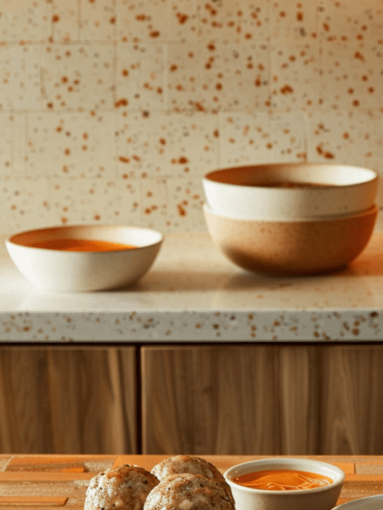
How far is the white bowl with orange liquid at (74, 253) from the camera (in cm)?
204.2
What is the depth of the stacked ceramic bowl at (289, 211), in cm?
212.6
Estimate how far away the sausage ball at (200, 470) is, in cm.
130.4
